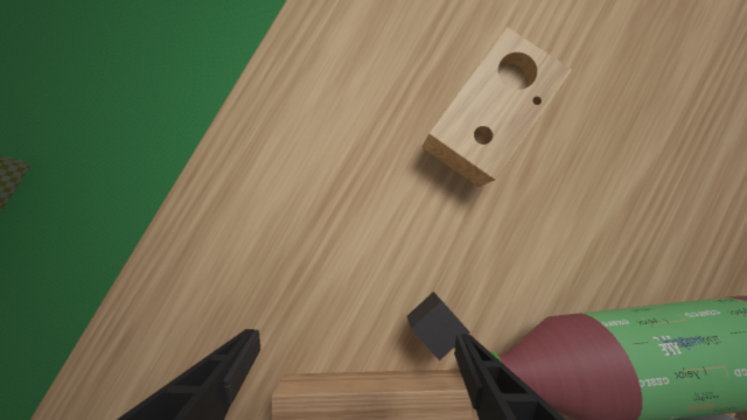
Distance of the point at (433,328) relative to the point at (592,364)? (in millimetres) 98
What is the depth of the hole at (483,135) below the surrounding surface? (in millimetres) 13
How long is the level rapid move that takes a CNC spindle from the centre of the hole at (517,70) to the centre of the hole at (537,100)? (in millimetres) 28
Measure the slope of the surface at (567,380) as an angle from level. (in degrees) 30
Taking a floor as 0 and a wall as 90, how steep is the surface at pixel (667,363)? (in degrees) 22
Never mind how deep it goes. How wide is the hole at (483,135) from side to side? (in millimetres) 15
